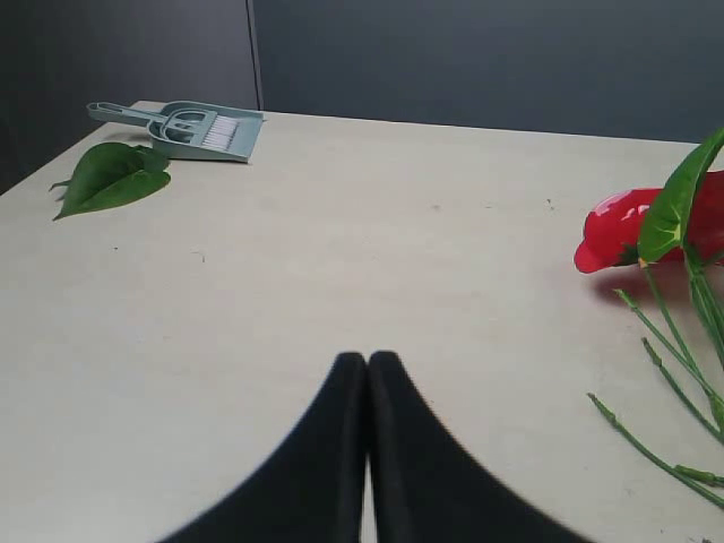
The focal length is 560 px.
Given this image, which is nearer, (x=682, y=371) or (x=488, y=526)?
(x=488, y=526)

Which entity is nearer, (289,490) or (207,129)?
(289,490)

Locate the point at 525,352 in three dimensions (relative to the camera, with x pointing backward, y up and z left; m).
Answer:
(-0.356, -0.068, -0.105)

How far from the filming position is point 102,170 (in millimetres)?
511

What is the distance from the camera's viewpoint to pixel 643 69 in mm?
805

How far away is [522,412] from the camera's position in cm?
31.8

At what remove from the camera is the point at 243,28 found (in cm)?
93.0

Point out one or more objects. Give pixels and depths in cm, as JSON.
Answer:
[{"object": "loose green leaf", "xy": [111, 178], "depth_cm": 51.5}, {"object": "brush", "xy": [187, 127], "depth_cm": 60.2}]

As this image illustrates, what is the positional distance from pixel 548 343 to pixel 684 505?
0.12m

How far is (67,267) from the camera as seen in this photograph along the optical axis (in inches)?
16.61

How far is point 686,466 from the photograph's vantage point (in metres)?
0.29

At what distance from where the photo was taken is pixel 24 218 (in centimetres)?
47.8

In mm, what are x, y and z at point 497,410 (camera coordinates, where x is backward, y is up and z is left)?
(-319, -93, -78)

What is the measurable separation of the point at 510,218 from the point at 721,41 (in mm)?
517

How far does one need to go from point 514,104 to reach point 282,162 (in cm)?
45.8

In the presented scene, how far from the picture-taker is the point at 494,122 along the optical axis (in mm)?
896

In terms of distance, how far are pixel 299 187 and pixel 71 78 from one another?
0.67m
